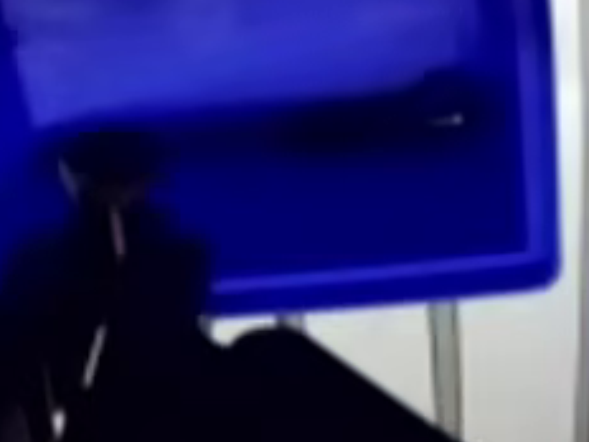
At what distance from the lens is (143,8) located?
0.264 meters

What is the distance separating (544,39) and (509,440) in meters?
0.189

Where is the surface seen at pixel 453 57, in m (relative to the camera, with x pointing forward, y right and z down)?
(0.265, 0.044, -0.045)

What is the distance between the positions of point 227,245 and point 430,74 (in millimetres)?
78

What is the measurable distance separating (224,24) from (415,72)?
5.5 cm

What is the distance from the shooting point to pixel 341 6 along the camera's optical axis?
26.0 centimetres

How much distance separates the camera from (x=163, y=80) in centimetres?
27.5

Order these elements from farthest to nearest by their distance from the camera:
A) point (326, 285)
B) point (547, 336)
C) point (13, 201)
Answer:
point (547, 336) → point (13, 201) → point (326, 285)

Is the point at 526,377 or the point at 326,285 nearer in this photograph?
the point at 326,285

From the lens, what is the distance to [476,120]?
26.7 cm

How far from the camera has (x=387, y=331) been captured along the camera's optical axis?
0.316m

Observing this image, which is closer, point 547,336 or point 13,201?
point 13,201

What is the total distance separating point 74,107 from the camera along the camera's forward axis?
0.282 meters

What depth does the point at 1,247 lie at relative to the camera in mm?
261

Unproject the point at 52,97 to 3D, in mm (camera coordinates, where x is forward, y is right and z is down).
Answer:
(280, -72, -36)

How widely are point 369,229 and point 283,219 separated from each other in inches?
0.89

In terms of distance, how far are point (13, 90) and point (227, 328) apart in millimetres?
93

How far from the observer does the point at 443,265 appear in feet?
0.726

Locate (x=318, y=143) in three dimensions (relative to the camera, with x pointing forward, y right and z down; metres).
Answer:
(0.274, 0.007, -0.022)

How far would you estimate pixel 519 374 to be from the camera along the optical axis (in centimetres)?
32.2

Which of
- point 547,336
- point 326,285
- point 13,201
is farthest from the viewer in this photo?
point 547,336

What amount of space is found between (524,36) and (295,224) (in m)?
0.078
